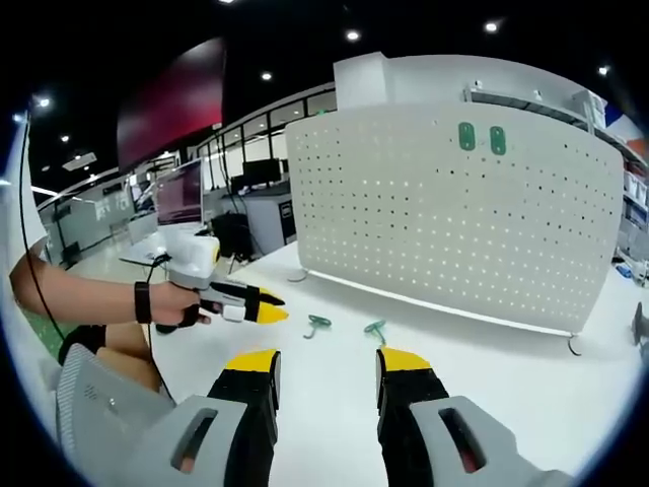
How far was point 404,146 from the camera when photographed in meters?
0.30

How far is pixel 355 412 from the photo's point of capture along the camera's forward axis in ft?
0.68

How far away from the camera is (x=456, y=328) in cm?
31.5

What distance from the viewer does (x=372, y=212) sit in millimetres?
386

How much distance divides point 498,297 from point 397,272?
0.21 metres

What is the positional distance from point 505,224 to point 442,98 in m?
2.63

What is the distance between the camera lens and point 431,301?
37.6cm

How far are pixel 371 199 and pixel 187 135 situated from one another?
0.57 metres

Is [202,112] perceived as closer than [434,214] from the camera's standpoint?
No

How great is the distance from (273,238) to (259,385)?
7.924 feet

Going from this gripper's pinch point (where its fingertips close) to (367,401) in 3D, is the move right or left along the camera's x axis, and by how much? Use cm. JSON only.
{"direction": "right", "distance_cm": 4.0}

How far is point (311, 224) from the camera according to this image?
1.599 feet

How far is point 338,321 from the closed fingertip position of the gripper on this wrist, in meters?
0.26

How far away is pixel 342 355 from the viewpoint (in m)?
0.30

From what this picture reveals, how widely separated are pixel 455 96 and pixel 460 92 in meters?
0.10

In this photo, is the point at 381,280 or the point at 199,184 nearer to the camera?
the point at 381,280

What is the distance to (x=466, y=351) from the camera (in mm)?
263

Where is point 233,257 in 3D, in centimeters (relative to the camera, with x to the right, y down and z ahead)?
(-120.5, 8.1, 256.4)

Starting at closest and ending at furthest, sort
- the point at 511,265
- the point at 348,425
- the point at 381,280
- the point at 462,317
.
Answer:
the point at 348,425 < the point at 511,265 < the point at 462,317 < the point at 381,280

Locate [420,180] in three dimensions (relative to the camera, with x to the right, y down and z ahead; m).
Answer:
(0.150, -0.115, 0.310)

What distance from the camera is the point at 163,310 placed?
0.23 metres

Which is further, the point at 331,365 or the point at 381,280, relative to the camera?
the point at 381,280

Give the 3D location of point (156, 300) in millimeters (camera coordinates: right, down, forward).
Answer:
(-233, 68, 217)

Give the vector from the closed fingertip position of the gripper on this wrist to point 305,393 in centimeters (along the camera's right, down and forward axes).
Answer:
(-4.1, 13.6, 11.3)

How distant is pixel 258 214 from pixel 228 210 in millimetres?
640

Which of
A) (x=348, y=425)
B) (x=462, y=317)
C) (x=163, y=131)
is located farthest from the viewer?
(x=163, y=131)

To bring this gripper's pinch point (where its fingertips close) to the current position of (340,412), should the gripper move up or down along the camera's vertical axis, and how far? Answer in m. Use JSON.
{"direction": "down", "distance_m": 0.145}
